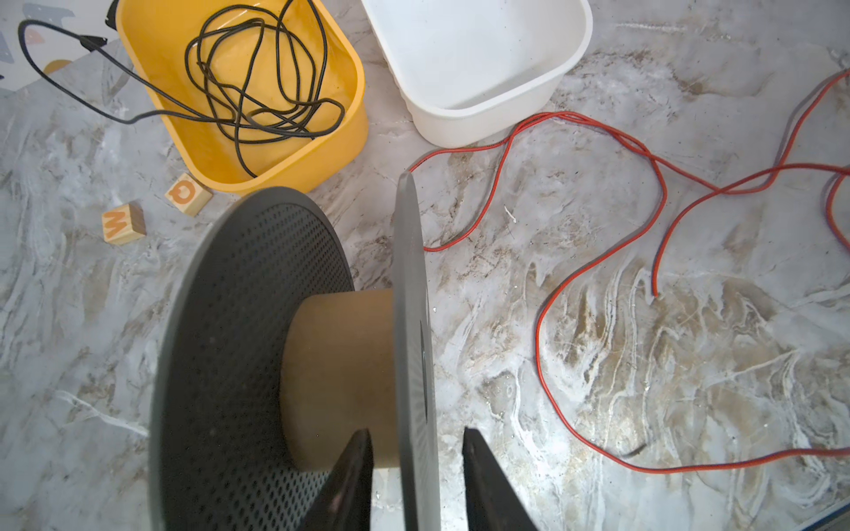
**Which way should the yellow plastic tub at (157, 25) slide to reach the farther side edge of the photo, right or left?**
right

**To retreat from the yellow plastic tub at (157, 25), should a gripper at the image's centre head left or right in the picture?**
right

